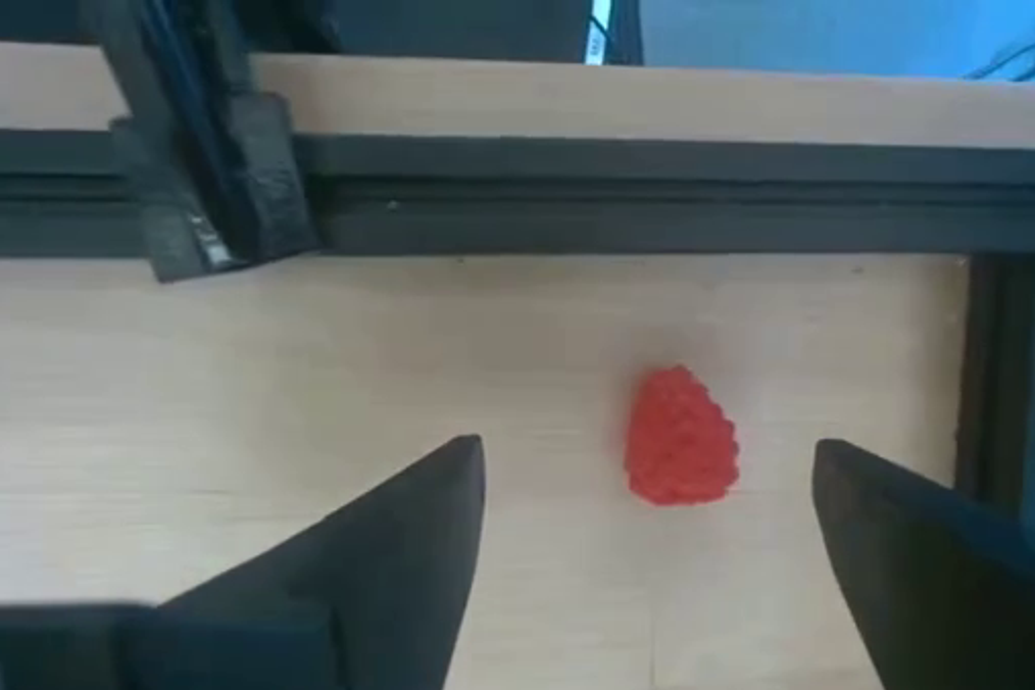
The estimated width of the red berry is 2.3 cm.
